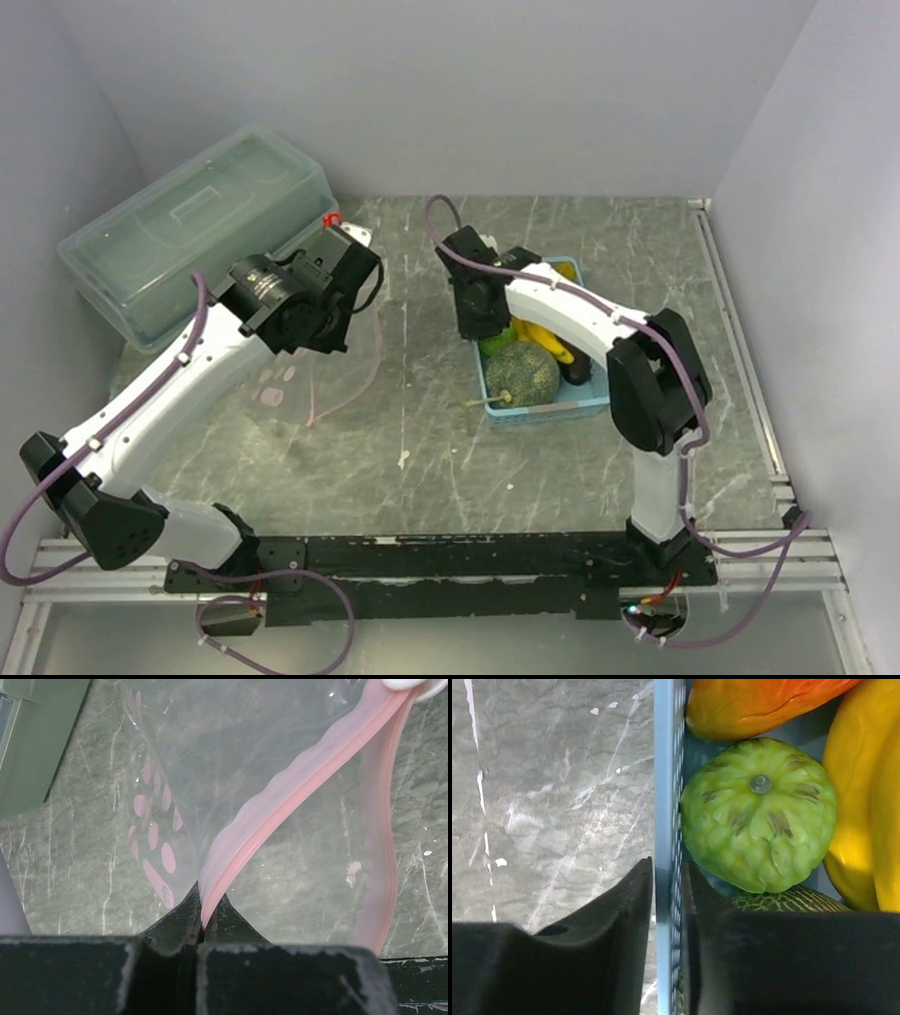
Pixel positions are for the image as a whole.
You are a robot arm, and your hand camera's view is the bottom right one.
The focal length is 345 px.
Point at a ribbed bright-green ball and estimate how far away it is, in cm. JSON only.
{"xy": [759, 813], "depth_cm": 14.4}
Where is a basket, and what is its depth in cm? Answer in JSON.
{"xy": [668, 753], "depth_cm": 11.5}
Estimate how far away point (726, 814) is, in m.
0.146
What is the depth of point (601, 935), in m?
0.066
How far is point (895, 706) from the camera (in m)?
0.144
